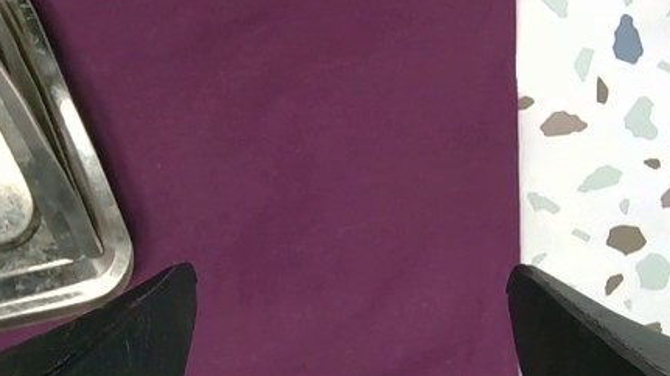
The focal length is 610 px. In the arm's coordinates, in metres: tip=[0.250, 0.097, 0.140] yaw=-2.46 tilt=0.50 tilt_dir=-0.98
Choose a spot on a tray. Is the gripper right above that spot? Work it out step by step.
Tray: at (36, 250)
Spot straight below the gripper: (339, 138)
Error right in the picture ≈ -0.140 m
Error up in the picture ≈ -0.050 m
Picture right, in the arm's axes = (cos(yaw), sin(yaw)) = (cos(-2.46), sin(-2.46)) = (-0.777, -0.630)
Picture up, in the arm's axes = (-sin(yaw), cos(yaw)) = (0.630, -0.777)
Move = error right × picture right + error up × picture up = -0.140 × (-0.777, -0.630) + (-0.050) × (0.630, -0.777) = (0.077, 0.127) m
Goal = tip + move = (0.250, 0.097) + (0.077, 0.127) = (0.327, 0.224) m
Distance to move = √(0.077² + 0.127²) = 0.149 m
Lined up (within 0.02 m)? 0.149 ≥ 0.02, so no
